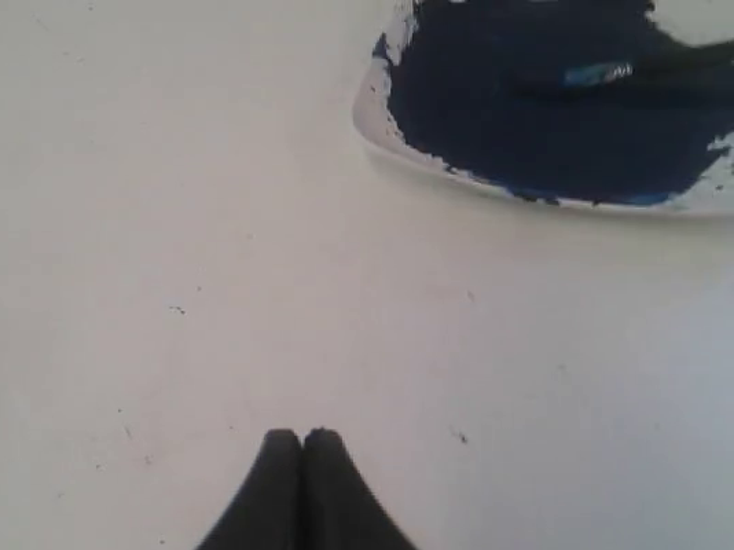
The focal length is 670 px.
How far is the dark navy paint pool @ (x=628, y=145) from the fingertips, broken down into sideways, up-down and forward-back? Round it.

Move the gripper 18 centimeters right, 2 centimeters up and 28 centimeters forward.

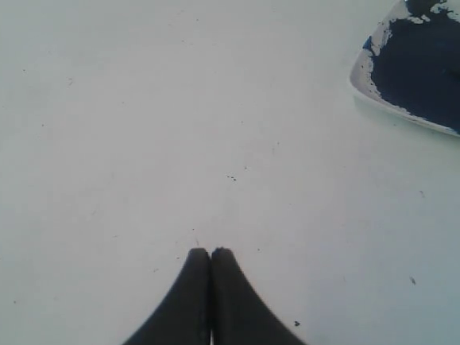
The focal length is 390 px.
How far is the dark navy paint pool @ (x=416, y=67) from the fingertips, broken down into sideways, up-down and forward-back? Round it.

Move the gripper 21 centimeters right, 3 centimeters up and 30 centimeters forward.

